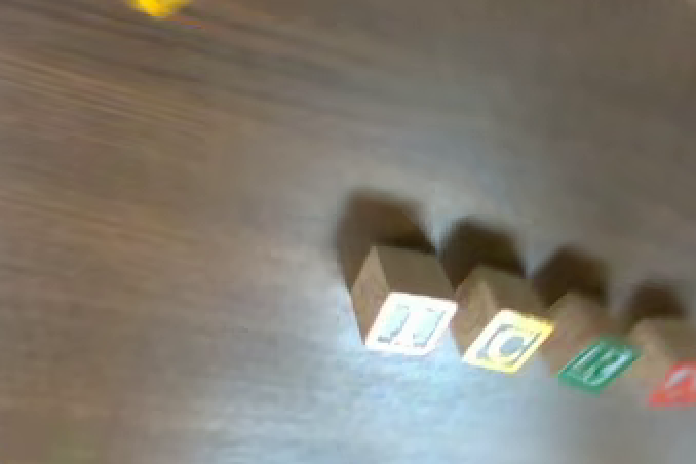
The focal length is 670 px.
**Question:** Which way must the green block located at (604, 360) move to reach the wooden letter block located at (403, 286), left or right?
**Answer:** left

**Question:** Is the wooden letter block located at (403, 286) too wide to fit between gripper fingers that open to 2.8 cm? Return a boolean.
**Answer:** true

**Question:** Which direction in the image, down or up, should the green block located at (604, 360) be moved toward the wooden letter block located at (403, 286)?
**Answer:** up

